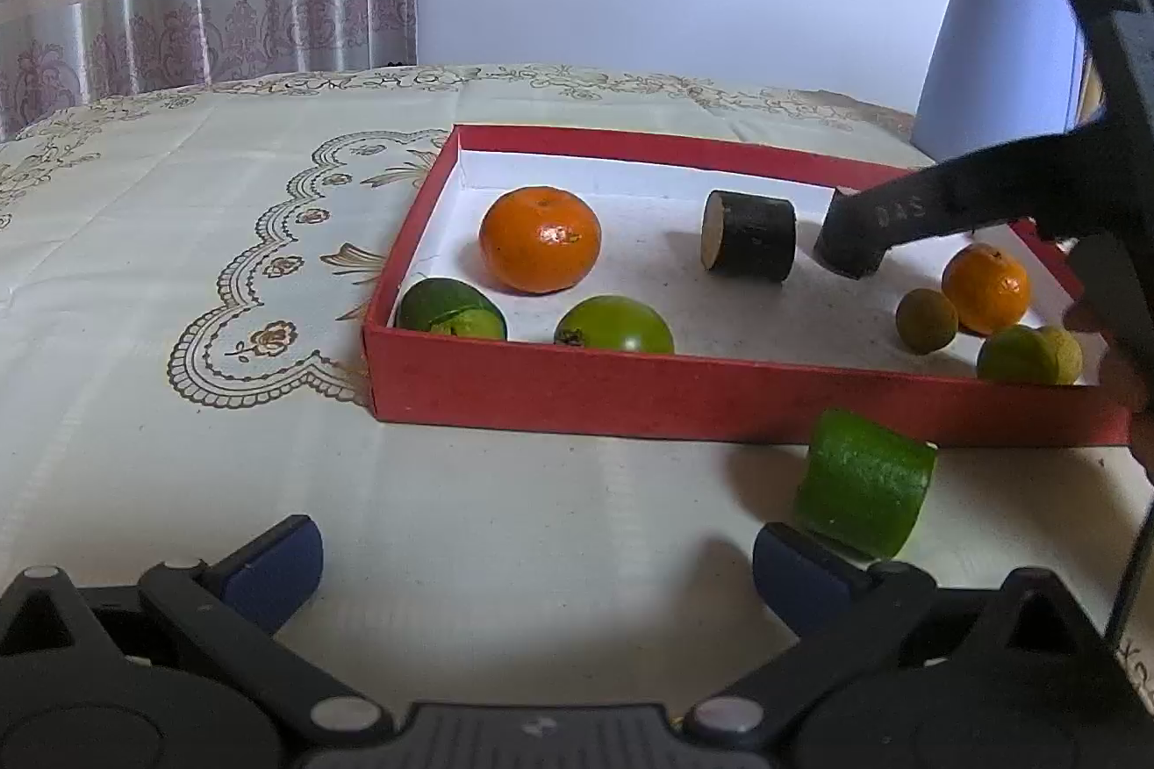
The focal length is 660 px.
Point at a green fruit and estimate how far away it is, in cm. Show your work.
Pixel: (607, 320)
Opposite edges: (562, 319), (667, 326)
Span in the image = sqrt((667 - 562)^2 + (326 - 319)^2) = 105 px
True span ≈ 3.1 cm
Depth = focal length * true span / span in the image = 660 * 3.1 / 105 = 19.5 cm
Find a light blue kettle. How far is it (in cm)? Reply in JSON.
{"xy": [1007, 59], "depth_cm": 40.1}
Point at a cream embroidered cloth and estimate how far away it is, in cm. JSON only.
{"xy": [110, 363], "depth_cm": 20.5}
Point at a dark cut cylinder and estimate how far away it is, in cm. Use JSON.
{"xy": [749, 233], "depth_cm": 24.9}
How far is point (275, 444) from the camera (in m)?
0.18
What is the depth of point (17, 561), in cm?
13.3
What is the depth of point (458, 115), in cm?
44.4
